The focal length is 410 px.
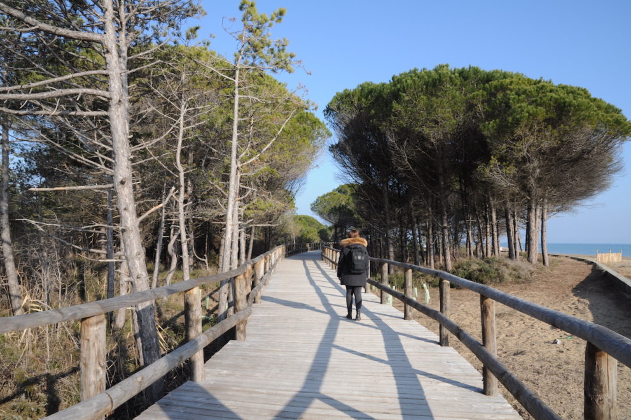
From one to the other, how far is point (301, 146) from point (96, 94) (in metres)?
13.5

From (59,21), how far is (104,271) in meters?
14.6

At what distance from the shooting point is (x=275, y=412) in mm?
3062

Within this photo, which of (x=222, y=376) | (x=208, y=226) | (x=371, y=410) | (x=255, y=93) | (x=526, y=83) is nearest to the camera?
(x=371, y=410)

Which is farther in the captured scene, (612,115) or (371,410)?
(612,115)

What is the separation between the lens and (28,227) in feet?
52.4

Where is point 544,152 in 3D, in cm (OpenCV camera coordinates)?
(998, -252, 1763)

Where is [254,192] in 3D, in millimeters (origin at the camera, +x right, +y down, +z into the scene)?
(-2375, -699, 15945)

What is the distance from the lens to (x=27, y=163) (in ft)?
49.4

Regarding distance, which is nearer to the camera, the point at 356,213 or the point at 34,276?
the point at 34,276

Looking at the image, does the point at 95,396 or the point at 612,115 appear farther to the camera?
the point at 612,115

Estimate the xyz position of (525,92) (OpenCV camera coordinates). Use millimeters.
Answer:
(8997, -5054, 17386)

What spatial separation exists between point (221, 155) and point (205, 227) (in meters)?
14.2

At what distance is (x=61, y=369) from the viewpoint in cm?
919

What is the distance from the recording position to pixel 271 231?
34.5 m

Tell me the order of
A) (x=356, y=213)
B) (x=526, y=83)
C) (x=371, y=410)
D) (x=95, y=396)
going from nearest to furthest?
(x=95, y=396), (x=371, y=410), (x=526, y=83), (x=356, y=213)

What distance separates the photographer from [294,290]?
10.7m

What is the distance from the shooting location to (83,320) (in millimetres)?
2271

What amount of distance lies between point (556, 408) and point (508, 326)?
5.28 metres

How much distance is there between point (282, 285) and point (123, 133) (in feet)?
20.3

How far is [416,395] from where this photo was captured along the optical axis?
3.42m

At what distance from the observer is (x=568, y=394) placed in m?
6.54

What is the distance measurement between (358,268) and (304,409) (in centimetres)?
356
